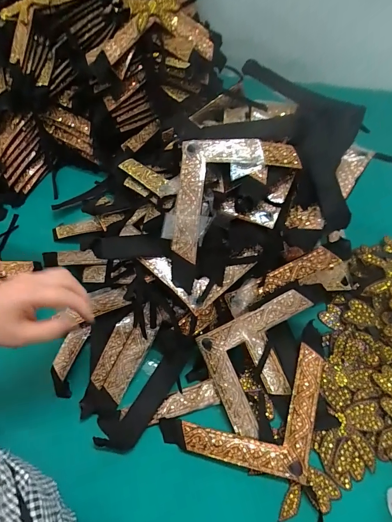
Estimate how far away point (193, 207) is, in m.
0.377
